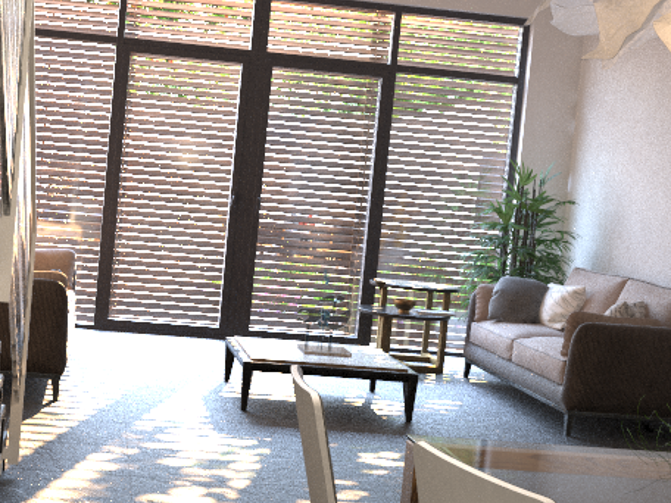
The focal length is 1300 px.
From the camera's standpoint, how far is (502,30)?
11.2 m

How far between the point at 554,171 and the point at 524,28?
1.23 meters

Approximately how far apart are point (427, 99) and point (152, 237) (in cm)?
261

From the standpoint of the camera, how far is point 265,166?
1092 cm

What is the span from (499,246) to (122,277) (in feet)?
10.2

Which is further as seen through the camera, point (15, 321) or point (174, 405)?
point (174, 405)

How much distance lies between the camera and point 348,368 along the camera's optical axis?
7688 mm

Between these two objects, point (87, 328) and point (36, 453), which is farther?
point (87, 328)

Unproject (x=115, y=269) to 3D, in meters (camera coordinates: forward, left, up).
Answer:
(10.76, 1.83, -0.15)

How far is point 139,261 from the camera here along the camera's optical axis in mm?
10782

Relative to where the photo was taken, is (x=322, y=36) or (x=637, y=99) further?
(x=322, y=36)

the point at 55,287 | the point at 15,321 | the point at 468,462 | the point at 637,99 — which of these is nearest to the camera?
the point at 468,462

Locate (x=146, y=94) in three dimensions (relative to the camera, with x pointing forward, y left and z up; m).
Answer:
(10.71, 1.56, 1.30)

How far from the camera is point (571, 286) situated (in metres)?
9.68

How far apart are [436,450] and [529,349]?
6461 millimetres

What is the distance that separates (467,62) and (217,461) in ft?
19.3

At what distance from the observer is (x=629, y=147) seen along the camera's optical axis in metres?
10.0

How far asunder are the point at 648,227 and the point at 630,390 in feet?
6.73

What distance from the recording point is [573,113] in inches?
440

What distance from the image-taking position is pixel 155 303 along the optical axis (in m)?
10.8

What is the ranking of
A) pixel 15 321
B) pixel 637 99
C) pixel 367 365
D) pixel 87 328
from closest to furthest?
pixel 15 321, pixel 367 365, pixel 637 99, pixel 87 328

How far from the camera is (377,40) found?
1102 centimetres

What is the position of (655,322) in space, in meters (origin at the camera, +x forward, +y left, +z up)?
(8.02, -1.93, -0.43)
